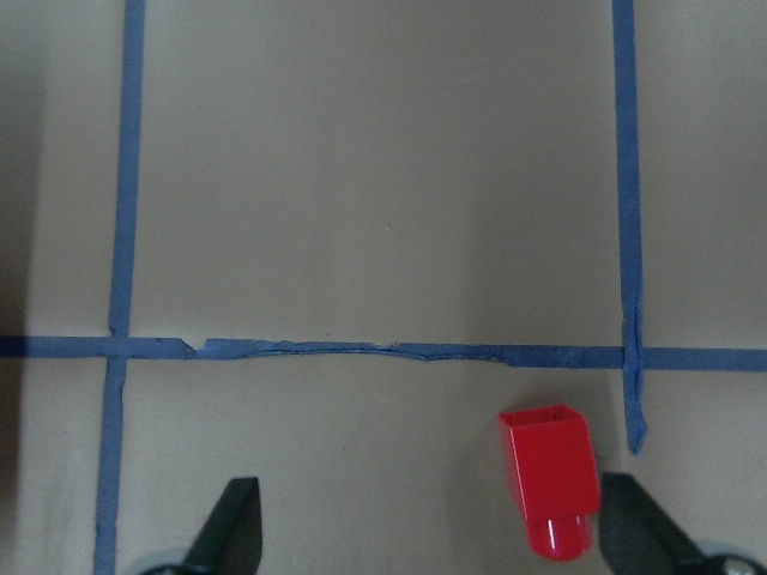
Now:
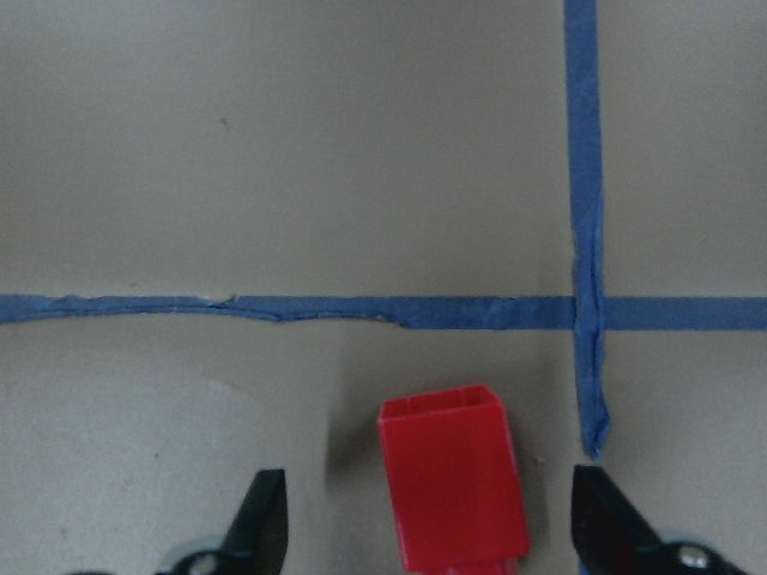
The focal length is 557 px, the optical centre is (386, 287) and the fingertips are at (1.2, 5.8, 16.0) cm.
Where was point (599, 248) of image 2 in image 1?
[640, 315]
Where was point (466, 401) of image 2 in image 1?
[556, 416]
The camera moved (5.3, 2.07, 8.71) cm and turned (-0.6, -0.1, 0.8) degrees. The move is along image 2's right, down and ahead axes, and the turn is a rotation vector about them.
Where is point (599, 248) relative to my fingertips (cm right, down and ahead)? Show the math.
In image 1: (640, 315)
Lens distortion: small
Corrected for the turn = (640, 315) rotated by (0.6, 0.1, -0.8) degrees = (641, 306)
Disparity in y = 306 - 248 = 58 px
Pixels from centre = 306 - 287 = 19 px
Depth = (focal length * move down - pixels from centre * move ahead) / disparity = (557 * 2.07 - 19 * 8.71) / 58 = (1152.99 - 165.49) / 58 = 987.5 / 58 = 17.0 cm
Right of the camera = (x - centre x) * depth / focal length = (599 - 386) * 17.0 / 557 = 6.5 cm
Down from the camera = (y - centre y) * depth / focal length = (248 - 287) * 17.0 / 557 = -1.2 cm
From the fingertips = (right, down, depth) - fingertips = (6.5, -1.2, 17.0) - (1.2, 5.8, 16.0) = (5.3, -7.0, 1.0) cm
Between the fingers? no
